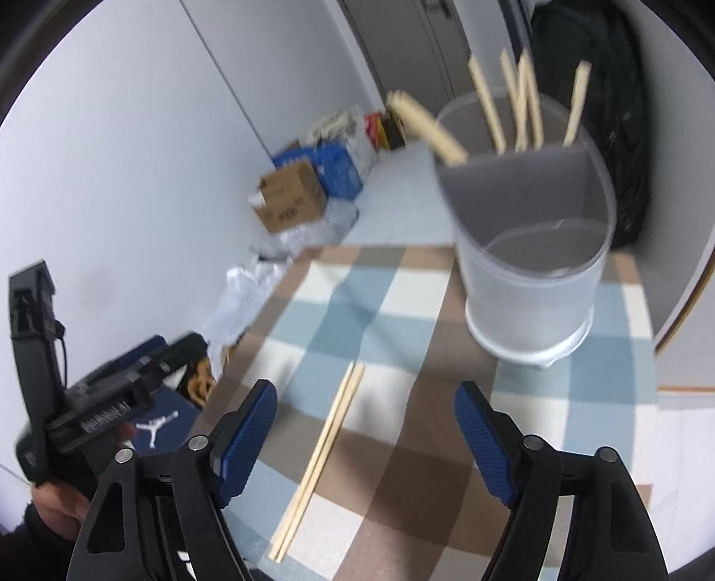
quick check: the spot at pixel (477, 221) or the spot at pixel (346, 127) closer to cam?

spot at pixel (477, 221)

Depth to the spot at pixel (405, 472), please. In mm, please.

168

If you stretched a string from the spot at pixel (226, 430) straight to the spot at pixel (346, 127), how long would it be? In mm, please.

1454

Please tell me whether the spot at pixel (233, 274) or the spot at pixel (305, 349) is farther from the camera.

spot at pixel (233, 274)

